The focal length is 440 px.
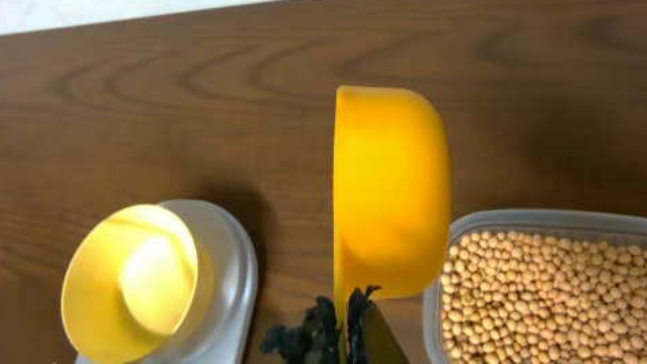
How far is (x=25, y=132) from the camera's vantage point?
0.56 metres

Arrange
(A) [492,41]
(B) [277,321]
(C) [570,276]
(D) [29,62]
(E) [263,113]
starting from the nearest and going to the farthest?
(C) [570,276], (B) [277,321], (A) [492,41], (E) [263,113], (D) [29,62]

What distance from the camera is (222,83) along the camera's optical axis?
1.614 feet

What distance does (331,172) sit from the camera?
0.41 meters

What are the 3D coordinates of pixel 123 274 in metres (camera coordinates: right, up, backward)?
(-0.169, -0.079, -0.375)

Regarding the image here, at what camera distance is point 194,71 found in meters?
0.51

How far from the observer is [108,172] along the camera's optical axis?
1.615ft

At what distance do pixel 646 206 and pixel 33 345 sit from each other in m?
0.56

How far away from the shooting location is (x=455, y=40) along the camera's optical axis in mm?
427

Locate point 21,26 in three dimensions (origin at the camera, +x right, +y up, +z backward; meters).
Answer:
(-0.437, 0.224, -0.639)

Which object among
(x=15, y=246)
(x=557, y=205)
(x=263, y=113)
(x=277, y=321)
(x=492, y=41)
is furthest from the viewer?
(x=15, y=246)

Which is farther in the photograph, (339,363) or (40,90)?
(40,90)

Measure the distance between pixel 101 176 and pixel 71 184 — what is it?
1.63 inches

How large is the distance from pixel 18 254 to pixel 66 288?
19.7 centimetres

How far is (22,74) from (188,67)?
27.8cm

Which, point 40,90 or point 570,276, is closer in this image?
point 570,276

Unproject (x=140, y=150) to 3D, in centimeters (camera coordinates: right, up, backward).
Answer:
(-20.1, 3.5, -49.0)

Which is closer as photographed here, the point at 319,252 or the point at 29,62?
the point at 319,252

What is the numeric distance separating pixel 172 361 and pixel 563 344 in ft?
0.92

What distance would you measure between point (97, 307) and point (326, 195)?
20.9 cm

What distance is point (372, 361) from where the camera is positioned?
0.07 meters

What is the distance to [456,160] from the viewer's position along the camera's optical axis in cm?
37.8

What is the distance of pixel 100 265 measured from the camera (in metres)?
0.36
